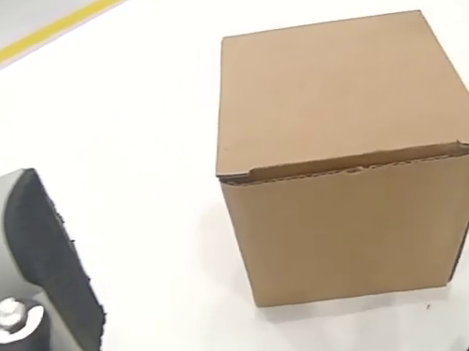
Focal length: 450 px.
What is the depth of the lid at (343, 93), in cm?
14.8
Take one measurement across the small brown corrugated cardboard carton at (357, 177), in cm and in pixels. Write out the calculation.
Physical size: about 10.9 cm
Edge pixels: (338, 21), (372, 293)
Apparent size = sqrt((372 - 338)^2 + (293 - 21)^2) = 274 px
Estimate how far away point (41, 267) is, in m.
0.09
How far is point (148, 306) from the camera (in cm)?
20.1
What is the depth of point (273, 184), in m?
0.13
